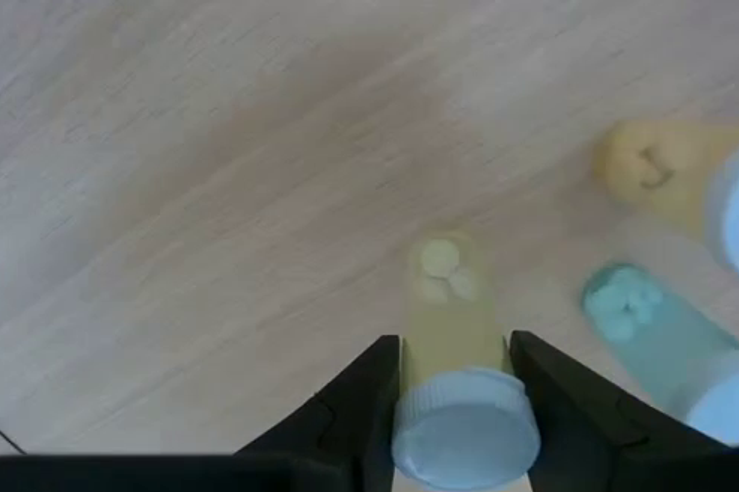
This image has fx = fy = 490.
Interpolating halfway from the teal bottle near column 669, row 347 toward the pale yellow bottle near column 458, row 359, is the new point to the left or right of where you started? Left
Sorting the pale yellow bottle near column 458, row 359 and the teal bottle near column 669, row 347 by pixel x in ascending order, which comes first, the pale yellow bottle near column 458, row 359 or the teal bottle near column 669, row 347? The pale yellow bottle
